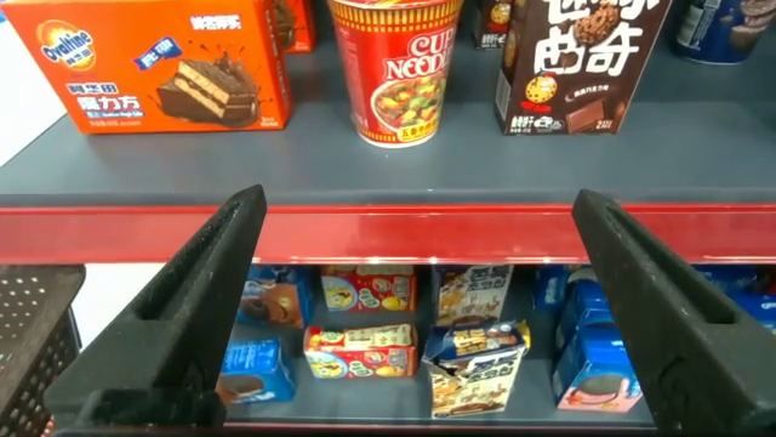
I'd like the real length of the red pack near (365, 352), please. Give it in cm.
15.6

